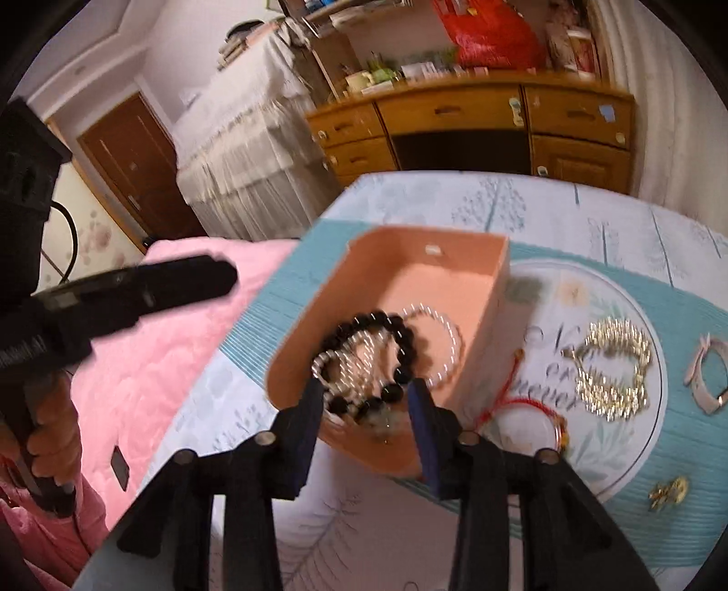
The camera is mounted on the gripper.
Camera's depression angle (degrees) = 44
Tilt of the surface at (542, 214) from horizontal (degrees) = 0
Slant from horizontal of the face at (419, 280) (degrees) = 2
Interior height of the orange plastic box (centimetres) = 5
